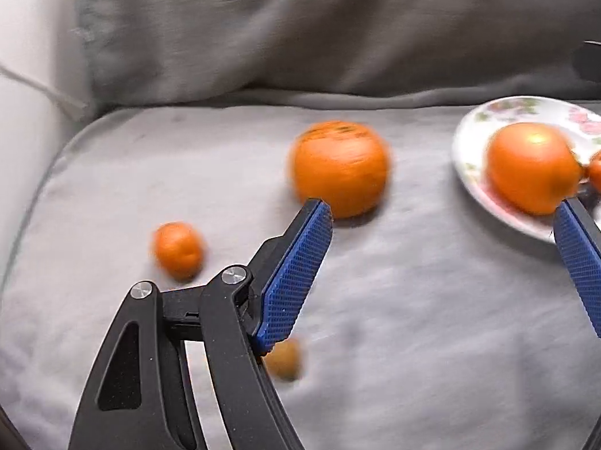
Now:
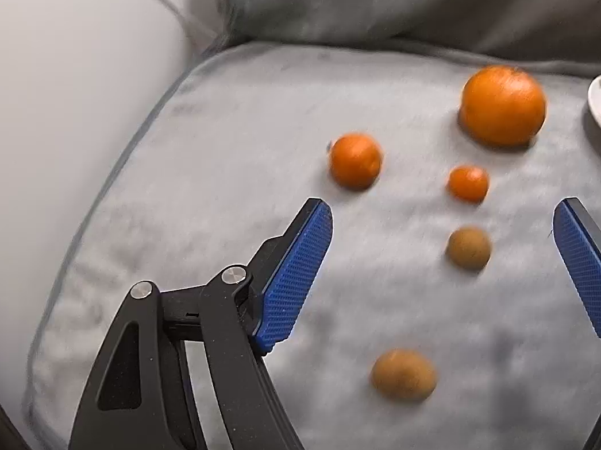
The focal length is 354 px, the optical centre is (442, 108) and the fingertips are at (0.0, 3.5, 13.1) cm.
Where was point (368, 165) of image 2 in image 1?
[183, 257]
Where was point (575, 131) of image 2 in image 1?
[441, 185]
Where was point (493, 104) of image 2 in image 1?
[321, 170]
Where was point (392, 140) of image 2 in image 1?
[224, 219]
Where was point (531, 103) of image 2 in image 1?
[366, 165]
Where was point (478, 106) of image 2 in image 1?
[305, 174]
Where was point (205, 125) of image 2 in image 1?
[71, 210]
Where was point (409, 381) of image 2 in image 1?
out of view
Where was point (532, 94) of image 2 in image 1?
[368, 154]
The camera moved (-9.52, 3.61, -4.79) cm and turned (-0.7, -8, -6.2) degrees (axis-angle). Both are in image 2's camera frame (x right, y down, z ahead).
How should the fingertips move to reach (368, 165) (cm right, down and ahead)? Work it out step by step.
Match in image 1: (183, 257)
Lens distortion: too large to triangulate
Depth ≈ 23.0 cm
Right of the camera = (x - centre x) × depth / focal length = (368 - 442) × 23.0 / 354 = -4.8 cm
Down from the camera = (y - centre y) × depth / focal length = (165 - 108) × 23.0 / 354 = 3.7 cm
From the fingertips = (right, down, depth) - fingertips = (-4.8, 3.7, 23.0) - (0.0, 3.5, 13.1) = (-4.8, 0.2, 9.9) cm
If I closed now, would that point be between the fingertips? no
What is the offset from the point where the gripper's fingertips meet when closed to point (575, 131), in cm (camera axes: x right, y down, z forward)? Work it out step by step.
Match in image 1: (441, 185)
Lens distortion: too large to triangulate
Depth ≈ 32.4 cm
Right of the camera ≈ 12.8 cm
Down from the camera ≈ 2.2 cm
From the fingertips = (right, down, depth) - fingertips = (12.8, 2.2, 32.4) - (0.0, 3.5, 13.1) = (12.8, -1.3, 19.3) cm
If I closed now, would that point be between the fingertips? no
